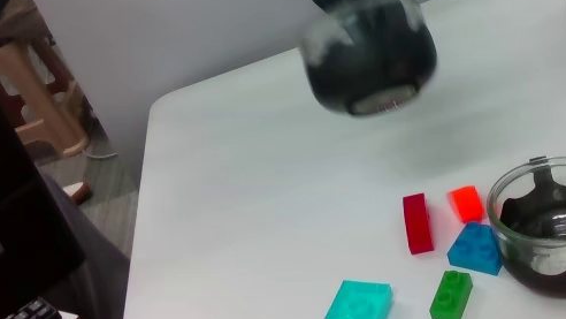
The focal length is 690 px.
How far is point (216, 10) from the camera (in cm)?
77.5
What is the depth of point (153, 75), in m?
0.79
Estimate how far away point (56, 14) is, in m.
0.74
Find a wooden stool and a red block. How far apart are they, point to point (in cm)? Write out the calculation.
Wooden stool: pixel (55, 127), depth: about 204.1 cm
Red block: pixel (413, 205), depth: about 47.5 cm
Difference in the image plane: about 91.2 cm
Depth difference = 204.1 - 47.5 = 156.6 cm
Distance = sqrt(difference in the image plane^2 + depth difference^2) = sqrt(91.2^2 + 156.6^2) = 181.2 cm
